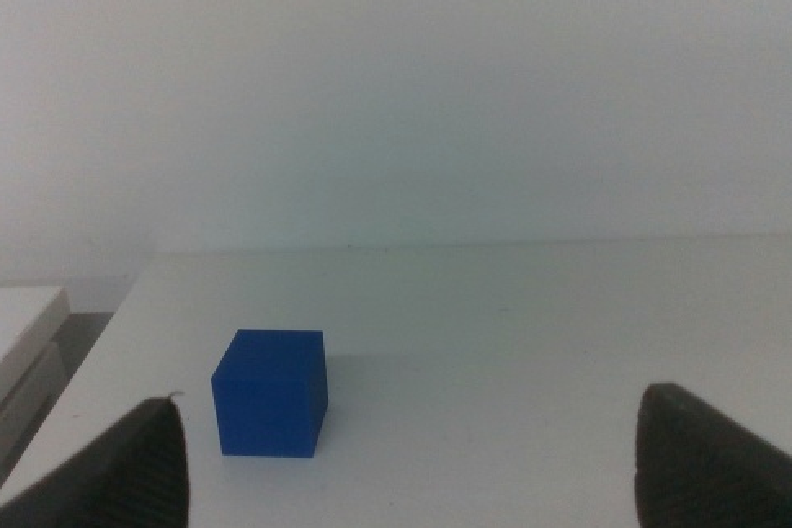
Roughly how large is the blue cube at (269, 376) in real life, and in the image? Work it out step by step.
True span ≈ 6.9 cm
Edge pixels: (269, 331), (269, 456)
Apparent span = 456 - 331 = 125 px
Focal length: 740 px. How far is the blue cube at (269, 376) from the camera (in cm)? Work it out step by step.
Distance = focal length * true span / apparent span = 740 * 6.9 / 125 = 40.8 cm
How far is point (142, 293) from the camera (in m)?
0.593
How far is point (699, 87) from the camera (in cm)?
58.4
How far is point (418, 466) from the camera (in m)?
0.399
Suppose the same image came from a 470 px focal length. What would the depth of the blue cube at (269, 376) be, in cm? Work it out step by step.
Distance = focal length * true span / apparent span = 470 * 6.9 / 125 = 25.9 cm
